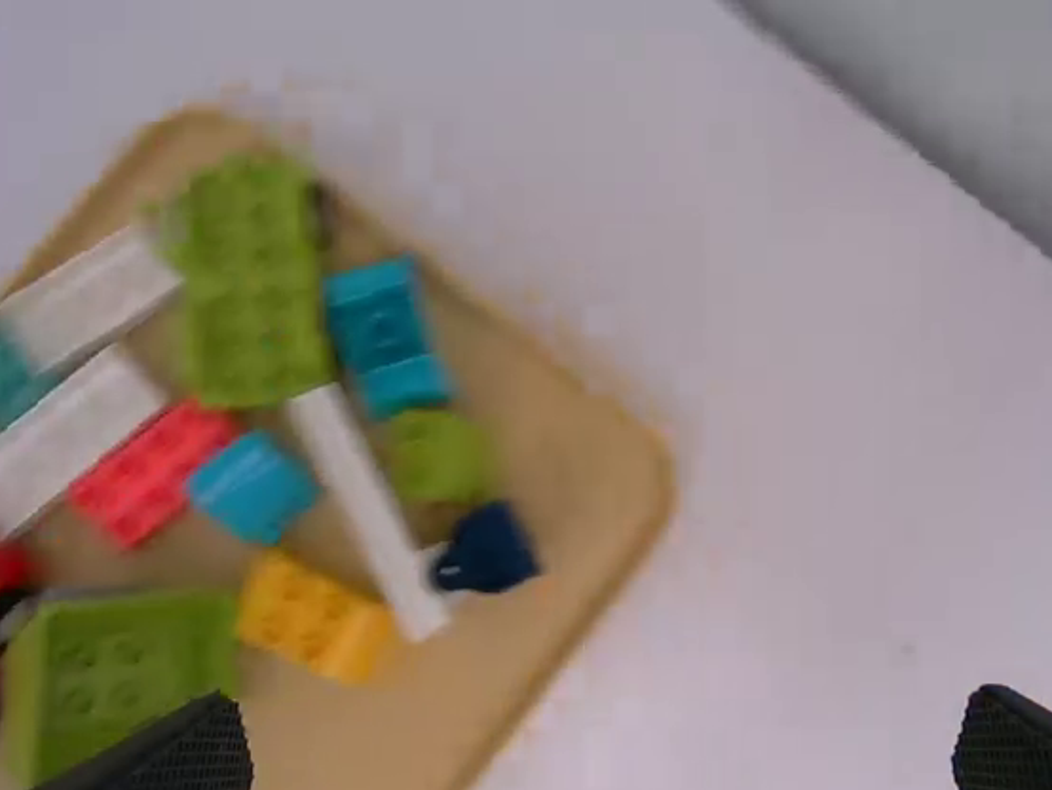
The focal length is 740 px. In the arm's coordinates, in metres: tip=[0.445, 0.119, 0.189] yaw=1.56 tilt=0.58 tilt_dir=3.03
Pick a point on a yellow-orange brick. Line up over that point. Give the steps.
Yellow-orange brick: at (316, 616)
Where the gripper would land: (568, 611)
Gap right in the picture ~ -0.096 m
Gap up in the picture ~ 0.000 m
Picture right, in the arm's axes = (cos(yaw), sin(yaw)) = (cos(1.56), sin(1.56)) = (0.011, 1.000)
Picture up, in the arm's axes = (-sin(yaw), cos(yaw)) = (-1.000, 0.011)
Move = gap right * picture right + gap up * picture up = -0.096 * (0.011, 1.000) + 0.000 * (-1.000, 0.011) = (-0.001, -0.096) m
New position = tip + move = (0.445, 0.119) + (-0.001, -0.096) = (0.444, 0.023) m
Distance to move = sqrt((-0.001)**2 + (-0.096)**2) = 0.096 m
Lined up before the move (within 0.02 m)? 0.096 >= 0.02, so no
